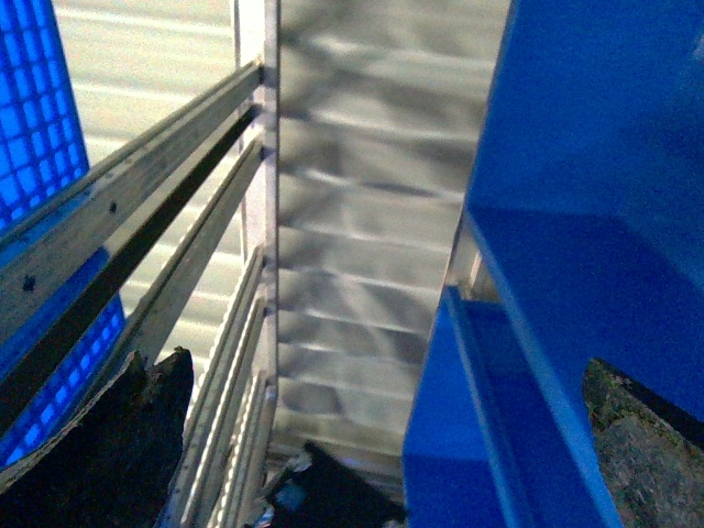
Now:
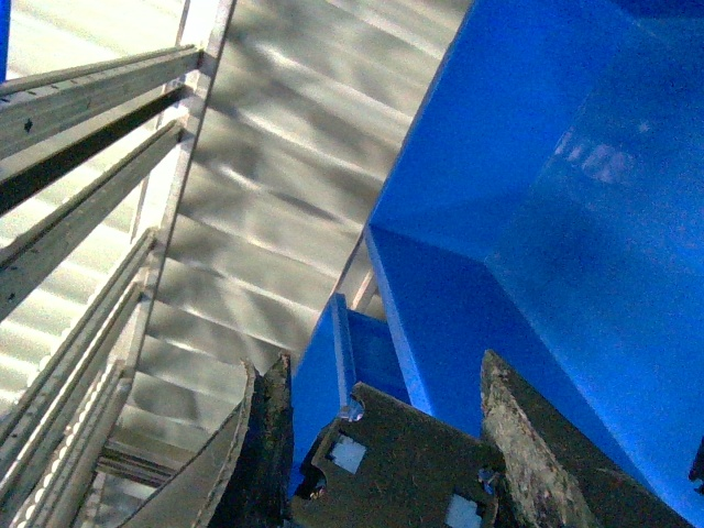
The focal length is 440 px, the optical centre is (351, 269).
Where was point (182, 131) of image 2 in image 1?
[262, 148]
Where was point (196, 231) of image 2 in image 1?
[300, 239]
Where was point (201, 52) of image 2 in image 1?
[261, 66]
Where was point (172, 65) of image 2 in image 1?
[235, 91]
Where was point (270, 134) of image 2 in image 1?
[346, 125]
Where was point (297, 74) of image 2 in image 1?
[358, 56]
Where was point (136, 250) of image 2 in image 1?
[251, 270]
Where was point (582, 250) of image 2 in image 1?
out of view
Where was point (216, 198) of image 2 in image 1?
[310, 203]
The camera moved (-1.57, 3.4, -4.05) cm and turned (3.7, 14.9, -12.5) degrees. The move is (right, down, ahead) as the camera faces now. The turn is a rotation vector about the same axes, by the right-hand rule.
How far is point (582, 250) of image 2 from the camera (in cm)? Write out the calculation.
Match in image 1: out of view, so can't triangulate
Estimated depth ≈ 44.1 cm
